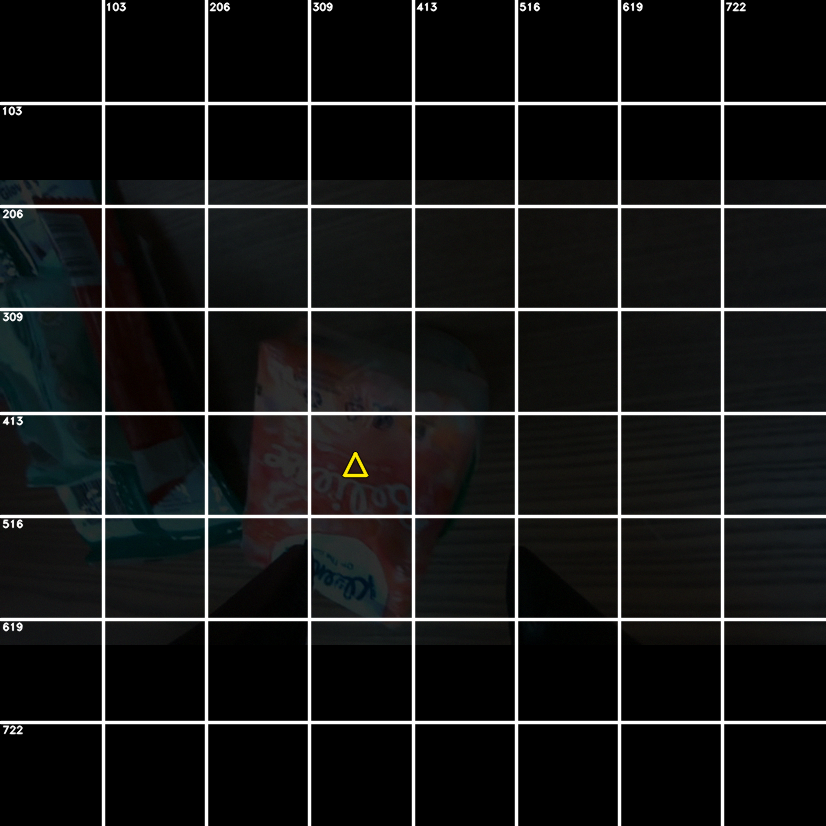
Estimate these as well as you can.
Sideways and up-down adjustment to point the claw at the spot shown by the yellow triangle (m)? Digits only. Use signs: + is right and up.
(-0.01, +0.02)
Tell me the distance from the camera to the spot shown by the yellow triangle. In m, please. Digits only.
0.10
